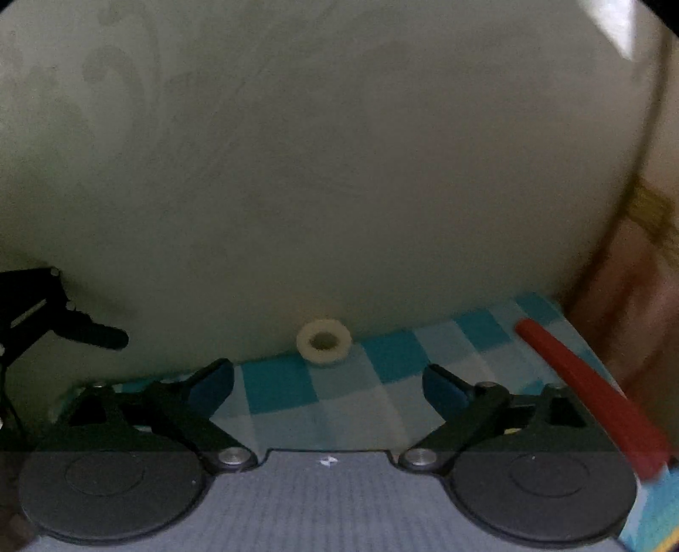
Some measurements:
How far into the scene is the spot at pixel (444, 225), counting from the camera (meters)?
0.230 m.

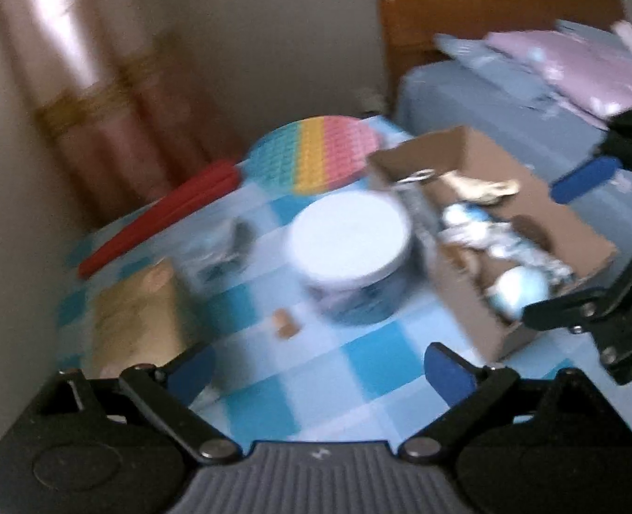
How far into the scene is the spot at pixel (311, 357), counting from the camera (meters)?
0.286 m.

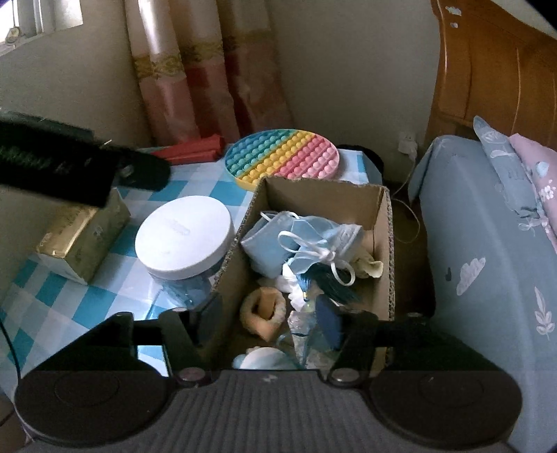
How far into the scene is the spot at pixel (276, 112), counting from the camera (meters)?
0.945 m.

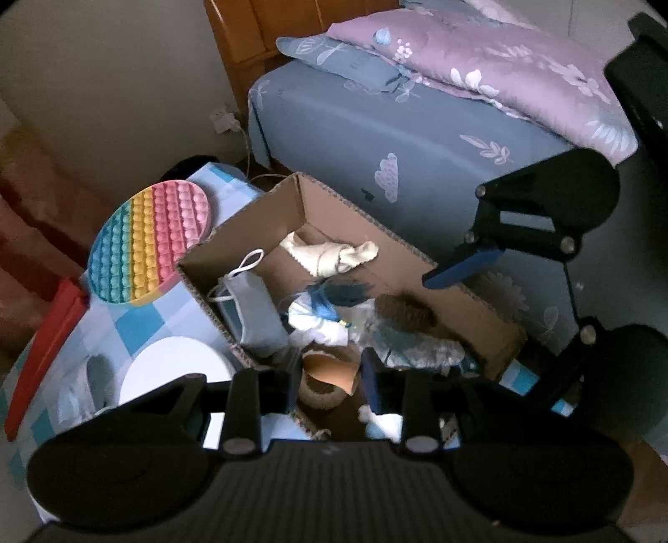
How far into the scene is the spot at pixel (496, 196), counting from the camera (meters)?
0.143 m.

